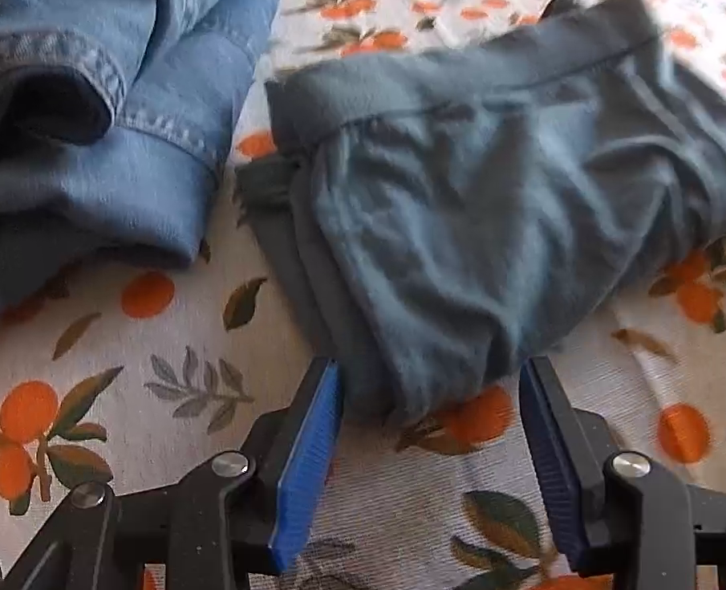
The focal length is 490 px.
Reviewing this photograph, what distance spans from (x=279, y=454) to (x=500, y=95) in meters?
0.145

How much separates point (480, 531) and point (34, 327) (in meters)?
0.157

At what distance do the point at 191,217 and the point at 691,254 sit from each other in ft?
0.567

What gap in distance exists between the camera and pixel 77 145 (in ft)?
0.379

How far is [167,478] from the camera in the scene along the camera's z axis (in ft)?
0.394

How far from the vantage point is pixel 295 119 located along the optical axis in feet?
0.514

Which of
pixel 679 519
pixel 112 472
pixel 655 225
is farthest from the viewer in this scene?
pixel 655 225

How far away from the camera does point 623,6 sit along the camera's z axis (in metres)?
0.181

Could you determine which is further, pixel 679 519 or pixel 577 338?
pixel 577 338

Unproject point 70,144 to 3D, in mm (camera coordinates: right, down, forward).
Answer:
(-81, -38, 114)

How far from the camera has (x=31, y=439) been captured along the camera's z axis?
12.6 cm

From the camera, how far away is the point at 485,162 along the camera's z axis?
0.151 meters

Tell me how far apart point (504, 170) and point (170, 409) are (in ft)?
0.403

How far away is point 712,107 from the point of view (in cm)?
16.3

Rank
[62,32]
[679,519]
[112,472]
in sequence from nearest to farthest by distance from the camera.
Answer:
[679,519], [62,32], [112,472]

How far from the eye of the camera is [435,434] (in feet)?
0.408

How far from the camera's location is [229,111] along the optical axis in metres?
0.179

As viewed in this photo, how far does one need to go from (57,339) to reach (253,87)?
0.492ft

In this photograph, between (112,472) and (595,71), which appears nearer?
(112,472)

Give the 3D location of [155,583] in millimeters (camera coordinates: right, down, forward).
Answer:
(-55, 73, 104)

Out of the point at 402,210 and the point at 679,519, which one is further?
the point at 402,210

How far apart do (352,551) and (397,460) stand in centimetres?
2.6

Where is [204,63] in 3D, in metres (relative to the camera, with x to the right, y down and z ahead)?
(-0.063, -0.086, 0.169)
